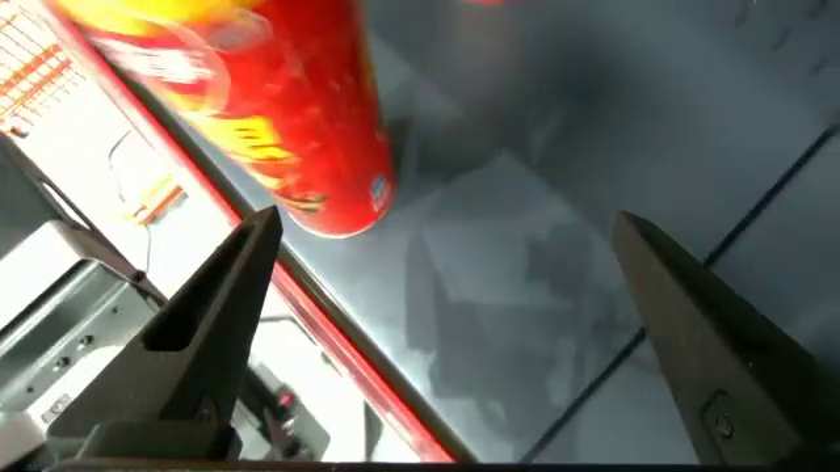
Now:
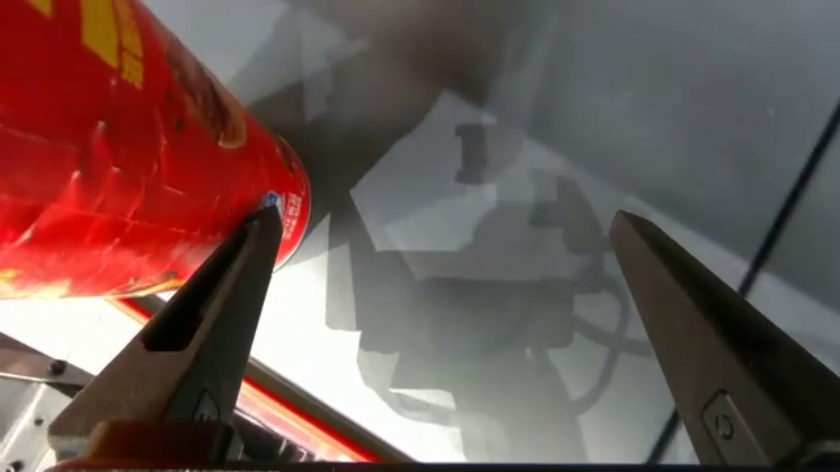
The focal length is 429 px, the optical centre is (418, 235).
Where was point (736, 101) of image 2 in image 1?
[697, 185]
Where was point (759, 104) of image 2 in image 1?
[714, 190]
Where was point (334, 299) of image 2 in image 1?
[369, 248]
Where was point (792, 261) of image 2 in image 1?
hidden
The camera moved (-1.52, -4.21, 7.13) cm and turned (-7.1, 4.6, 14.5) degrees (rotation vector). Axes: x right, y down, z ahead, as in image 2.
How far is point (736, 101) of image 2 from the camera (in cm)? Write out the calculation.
Match in image 1: (697, 185)
Lens distortion: small
Without the rotation = (697, 185) rotated by (7.1, -4.6, -14.5) degrees = (631, 70)
Shift in x = 631 - 736 = -105 px
Pixels from centre = 631 - 418 = 213 px
Depth = (focal length * move right - pixels from centre * move ahead) / shift = (429 * (-1.52) - 213 * 7.13) / (-105) = (-652.08 - 1518.69) / (-105) = -2170.77 / (-105) = 20.7 cm
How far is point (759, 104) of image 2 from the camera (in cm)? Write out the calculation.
Match in image 1: (714, 190)
Lens distortion: small
Without the rotation = (714, 190) rotated by (7.1, -4.6, -14.5) degrees = (648, 72)
Shift in x = 648 - 759 = -111 px
Pixels from centre = 648 - 418 = 230 px
Depth = (focal length * move right - pixels from centre * move ahead) / shift = (429 * (-1.52) - 230 * 7.13) / (-111) = (-652.08 - 1639.9) / (-111) = -2291.98 / (-111) = 20.6 cm
